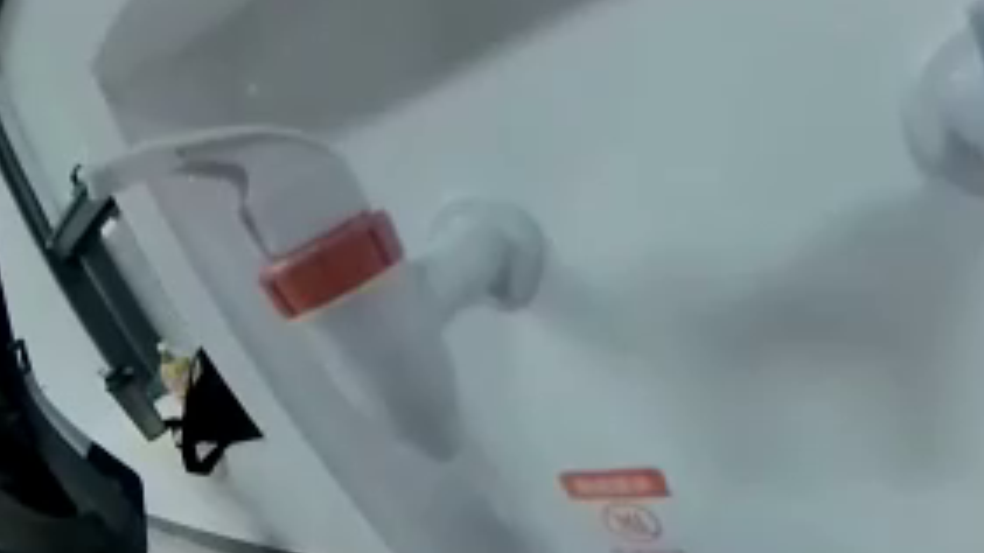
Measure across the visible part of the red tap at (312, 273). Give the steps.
Real size: about 2.3 cm
Endpoints: (268, 296), (394, 234)
Apparent size = sqrt((394 - 268)^2 + (296 - 234)^2) = 140 px
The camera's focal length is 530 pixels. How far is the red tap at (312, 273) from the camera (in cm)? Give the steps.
Depth = focal length * real size / apparent size = 530 * 2.3 / 140 = 8.7 cm
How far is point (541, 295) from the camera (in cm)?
12.5
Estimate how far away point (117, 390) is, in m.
1.14
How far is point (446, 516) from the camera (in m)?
0.17
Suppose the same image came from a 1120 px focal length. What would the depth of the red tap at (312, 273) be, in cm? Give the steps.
Depth = focal length * real size / apparent size = 1120 * 2.3 / 140 = 18.4 cm
